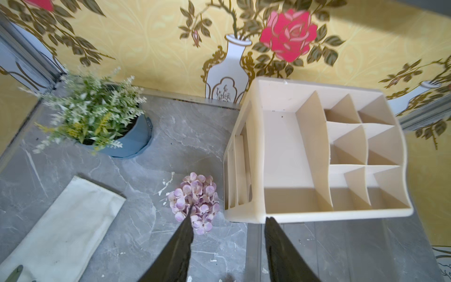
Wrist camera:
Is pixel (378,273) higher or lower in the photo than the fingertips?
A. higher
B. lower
B
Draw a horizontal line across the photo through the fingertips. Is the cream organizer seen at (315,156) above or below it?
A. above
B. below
A
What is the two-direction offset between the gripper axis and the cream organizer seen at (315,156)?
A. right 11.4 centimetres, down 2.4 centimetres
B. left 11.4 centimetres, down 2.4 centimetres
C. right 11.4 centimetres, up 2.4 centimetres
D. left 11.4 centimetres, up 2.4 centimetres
A
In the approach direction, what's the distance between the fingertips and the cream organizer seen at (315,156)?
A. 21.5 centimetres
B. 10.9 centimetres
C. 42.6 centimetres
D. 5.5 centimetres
B
